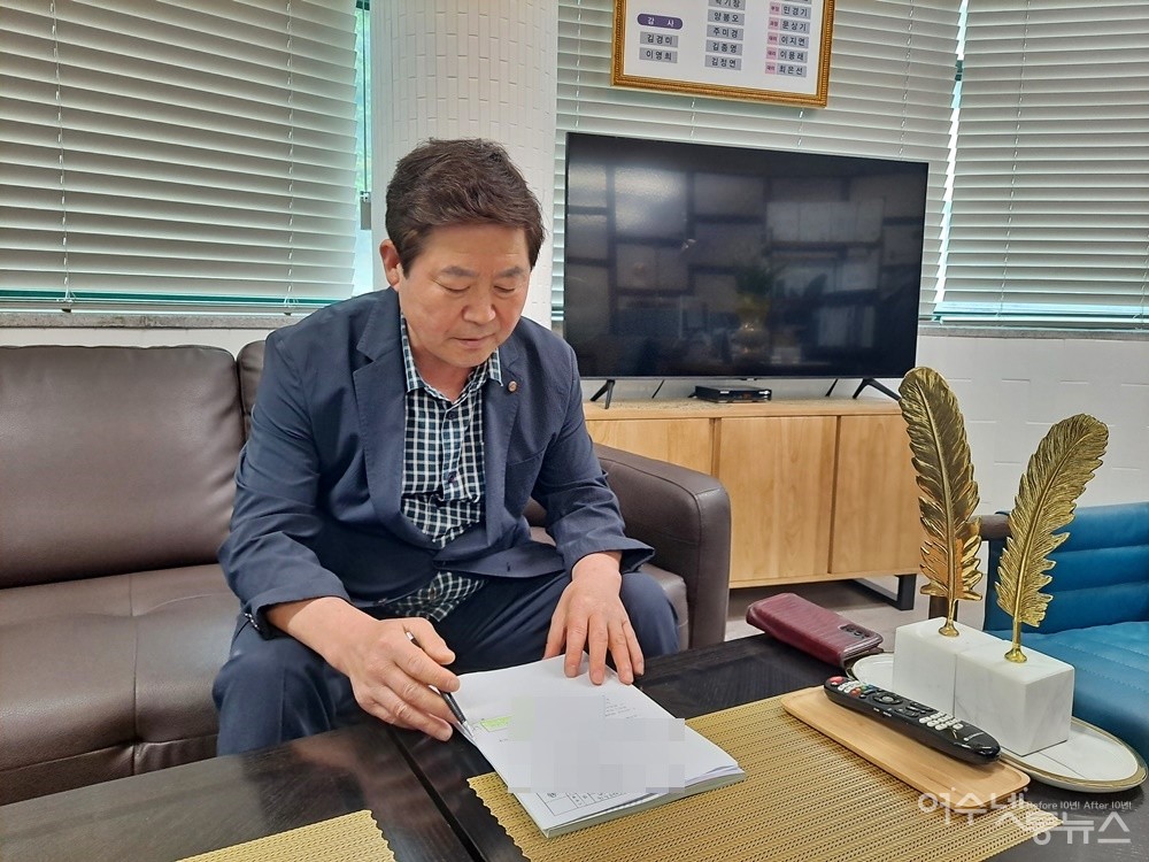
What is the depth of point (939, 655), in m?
0.87
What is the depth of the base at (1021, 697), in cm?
83.2
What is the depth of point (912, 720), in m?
0.83
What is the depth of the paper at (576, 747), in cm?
83.9
